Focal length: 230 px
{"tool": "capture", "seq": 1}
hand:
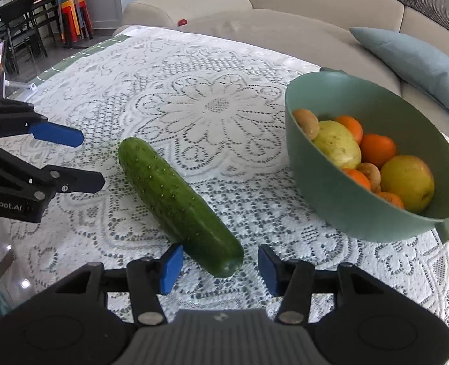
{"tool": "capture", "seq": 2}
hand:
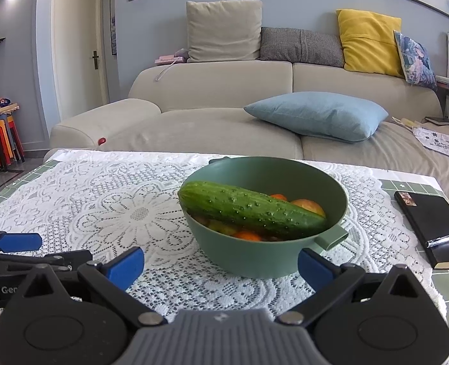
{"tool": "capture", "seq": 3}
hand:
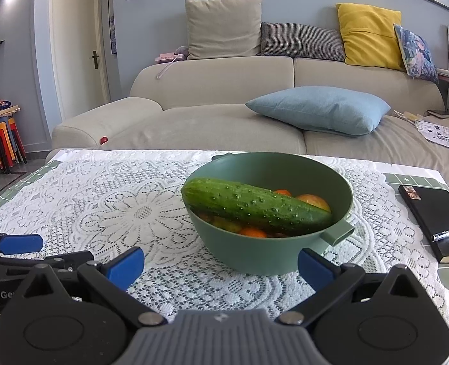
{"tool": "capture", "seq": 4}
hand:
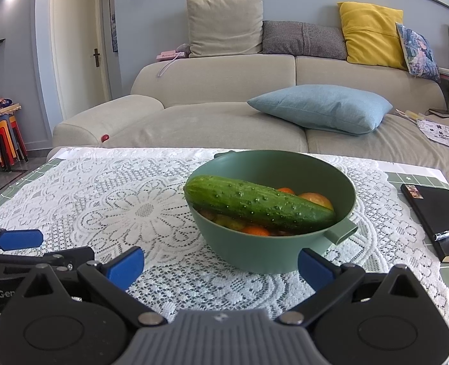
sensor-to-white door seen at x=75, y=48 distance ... 203.7cm
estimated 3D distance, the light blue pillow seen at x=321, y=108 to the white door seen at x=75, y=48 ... 276.7cm
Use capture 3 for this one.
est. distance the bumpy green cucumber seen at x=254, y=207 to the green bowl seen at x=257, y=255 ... 4.5cm
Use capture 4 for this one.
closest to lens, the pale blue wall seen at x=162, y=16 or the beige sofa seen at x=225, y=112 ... the beige sofa
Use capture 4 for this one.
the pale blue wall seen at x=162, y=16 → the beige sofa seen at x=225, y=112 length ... 103.1cm
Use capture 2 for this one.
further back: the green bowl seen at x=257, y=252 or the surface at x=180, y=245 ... the surface at x=180, y=245
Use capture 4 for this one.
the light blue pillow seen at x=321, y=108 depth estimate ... 66.4cm
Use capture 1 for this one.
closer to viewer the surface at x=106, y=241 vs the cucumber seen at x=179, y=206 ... the cucumber seen at x=179, y=206
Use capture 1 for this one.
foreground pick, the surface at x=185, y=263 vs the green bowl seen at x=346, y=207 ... the green bowl seen at x=346, y=207
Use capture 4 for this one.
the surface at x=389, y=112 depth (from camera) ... 98.0cm
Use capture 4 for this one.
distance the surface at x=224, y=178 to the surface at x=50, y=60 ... 258.5cm
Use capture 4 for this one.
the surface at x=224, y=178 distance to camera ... 23.6cm
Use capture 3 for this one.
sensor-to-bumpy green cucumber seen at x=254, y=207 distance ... 22.2cm
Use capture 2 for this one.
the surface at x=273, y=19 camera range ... 118.3cm
